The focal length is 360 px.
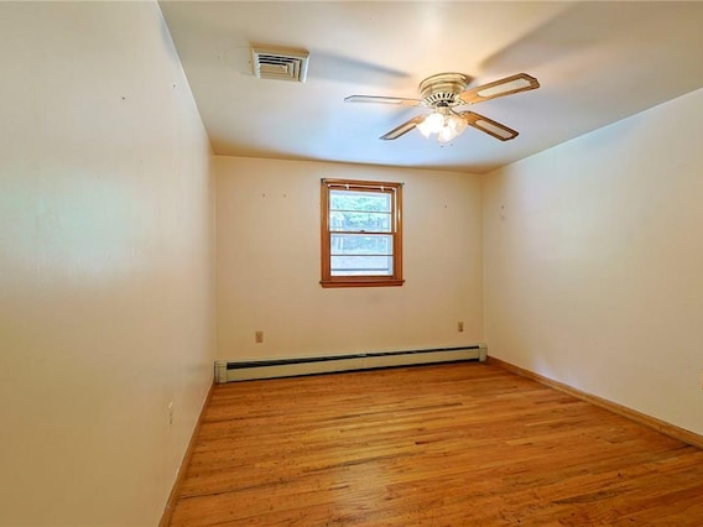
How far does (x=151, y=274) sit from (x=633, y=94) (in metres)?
2.97

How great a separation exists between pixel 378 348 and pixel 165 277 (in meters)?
2.79

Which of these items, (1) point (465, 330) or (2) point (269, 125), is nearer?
(2) point (269, 125)

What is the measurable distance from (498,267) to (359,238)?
165 centimetres

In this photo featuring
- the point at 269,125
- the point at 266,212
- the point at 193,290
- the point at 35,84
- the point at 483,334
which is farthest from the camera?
the point at 483,334

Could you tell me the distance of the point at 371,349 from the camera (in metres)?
3.96

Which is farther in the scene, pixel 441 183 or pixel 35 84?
pixel 441 183

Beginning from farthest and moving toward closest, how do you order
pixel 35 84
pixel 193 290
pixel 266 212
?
1. pixel 266 212
2. pixel 193 290
3. pixel 35 84

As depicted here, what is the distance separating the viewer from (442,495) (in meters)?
1.79

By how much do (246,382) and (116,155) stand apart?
2885 mm

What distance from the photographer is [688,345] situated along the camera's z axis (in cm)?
231

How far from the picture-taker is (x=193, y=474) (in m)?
1.95

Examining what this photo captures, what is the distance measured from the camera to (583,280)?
3.04m

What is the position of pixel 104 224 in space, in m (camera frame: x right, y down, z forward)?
(-0.66, -0.11, 0.95)

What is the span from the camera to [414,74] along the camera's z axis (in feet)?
6.60

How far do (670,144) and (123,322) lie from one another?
3.29m

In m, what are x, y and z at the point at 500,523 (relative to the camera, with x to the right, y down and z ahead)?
(0.67, 1.17, 1.60)

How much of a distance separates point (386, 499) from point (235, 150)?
3058 millimetres

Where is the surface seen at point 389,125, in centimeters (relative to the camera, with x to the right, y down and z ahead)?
(29, -107, 277)

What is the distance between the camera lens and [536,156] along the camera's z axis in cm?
353

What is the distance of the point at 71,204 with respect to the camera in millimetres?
786

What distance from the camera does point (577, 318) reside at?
122 inches

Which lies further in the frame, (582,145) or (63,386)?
(582,145)
